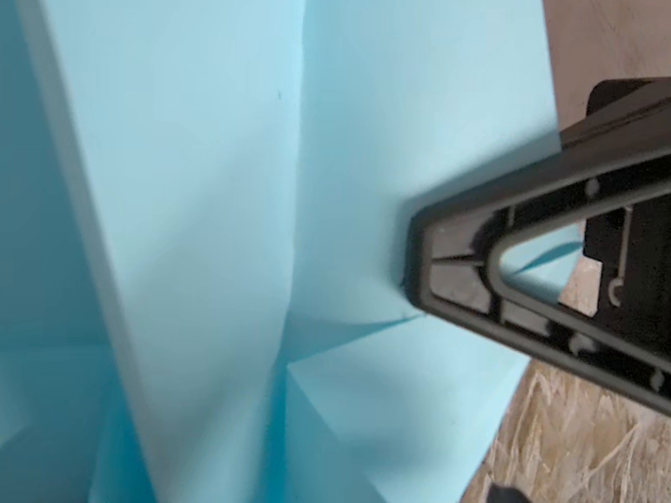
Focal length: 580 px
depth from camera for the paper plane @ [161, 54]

Roughly 2.7 inches from the viewpoint.

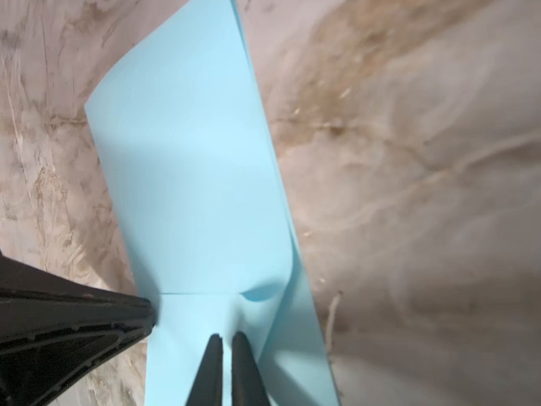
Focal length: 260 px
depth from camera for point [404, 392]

Roughly 2.8 inches from the viewpoint.

